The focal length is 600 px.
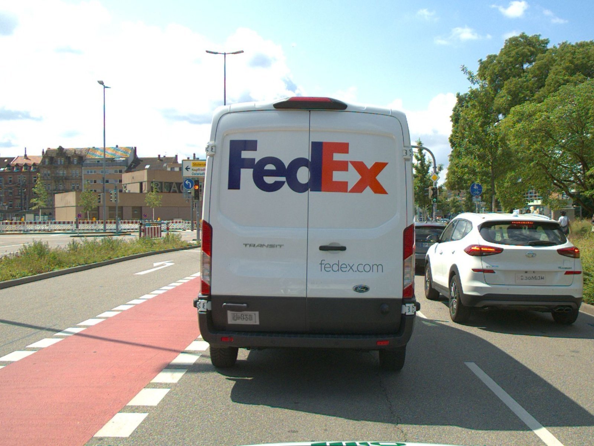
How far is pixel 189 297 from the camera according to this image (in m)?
11.7

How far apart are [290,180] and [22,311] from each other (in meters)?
6.50

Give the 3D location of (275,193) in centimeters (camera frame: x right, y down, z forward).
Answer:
(-18, -25, 527)

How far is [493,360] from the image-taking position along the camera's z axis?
6636 millimetres

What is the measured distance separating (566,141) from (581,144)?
106 inches

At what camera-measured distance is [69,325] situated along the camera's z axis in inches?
341

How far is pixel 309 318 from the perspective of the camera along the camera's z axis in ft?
17.0

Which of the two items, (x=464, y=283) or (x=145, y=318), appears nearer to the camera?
(x=464, y=283)

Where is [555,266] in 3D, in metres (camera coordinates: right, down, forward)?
(3.67, 0.59, 8.35)

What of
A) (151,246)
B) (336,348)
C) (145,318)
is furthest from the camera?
(151,246)

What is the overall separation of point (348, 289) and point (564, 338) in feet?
13.8

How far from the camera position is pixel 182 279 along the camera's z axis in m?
14.9

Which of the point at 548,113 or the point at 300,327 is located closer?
the point at 300,327

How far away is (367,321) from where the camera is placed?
16.9ft

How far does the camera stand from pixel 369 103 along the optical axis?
17.6ft

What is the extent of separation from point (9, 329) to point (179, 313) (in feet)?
8.17

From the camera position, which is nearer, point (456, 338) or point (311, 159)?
point (311, 159)

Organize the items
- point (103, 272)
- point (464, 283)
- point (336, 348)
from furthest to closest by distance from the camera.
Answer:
point (103, 272), point (464, 283), point (336, 348)

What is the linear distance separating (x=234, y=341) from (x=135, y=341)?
2711 millimetres

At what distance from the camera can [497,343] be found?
752 centimetres

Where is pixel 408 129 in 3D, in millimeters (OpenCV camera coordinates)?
(1002, -800, 5356)

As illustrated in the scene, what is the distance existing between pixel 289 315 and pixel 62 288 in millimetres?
8967

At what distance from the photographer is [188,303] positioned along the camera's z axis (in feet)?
35.8
